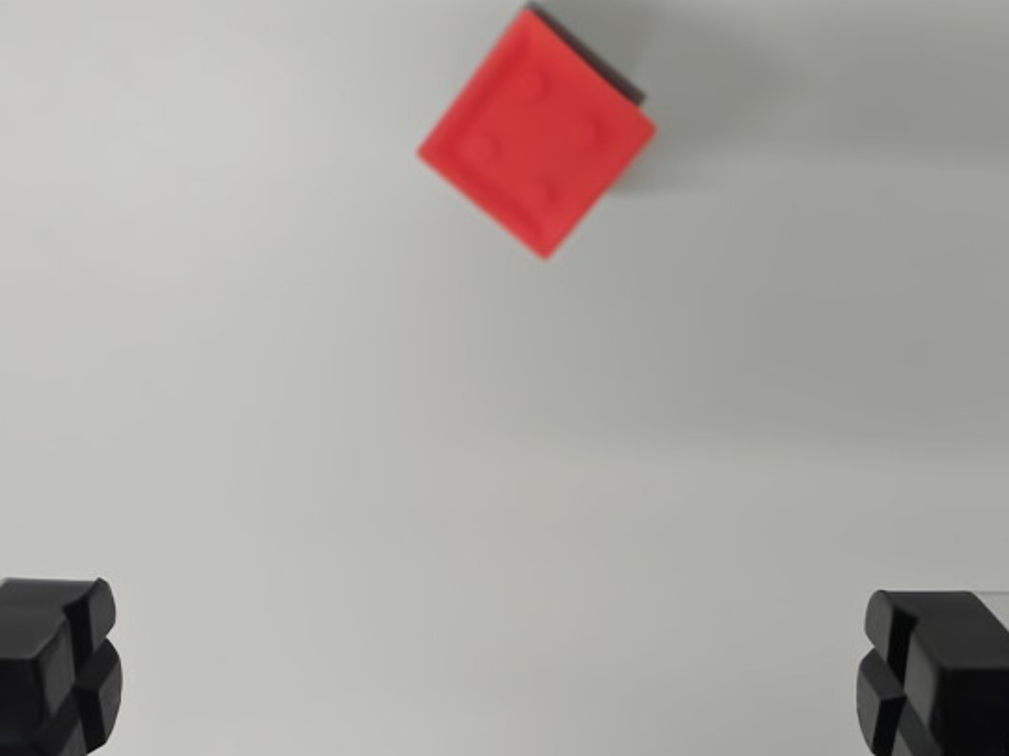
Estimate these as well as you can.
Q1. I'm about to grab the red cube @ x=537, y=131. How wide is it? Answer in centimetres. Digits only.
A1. 5.4

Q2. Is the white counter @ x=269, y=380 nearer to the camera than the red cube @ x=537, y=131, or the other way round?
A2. red cube

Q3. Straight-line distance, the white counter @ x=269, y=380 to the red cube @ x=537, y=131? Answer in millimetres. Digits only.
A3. 195

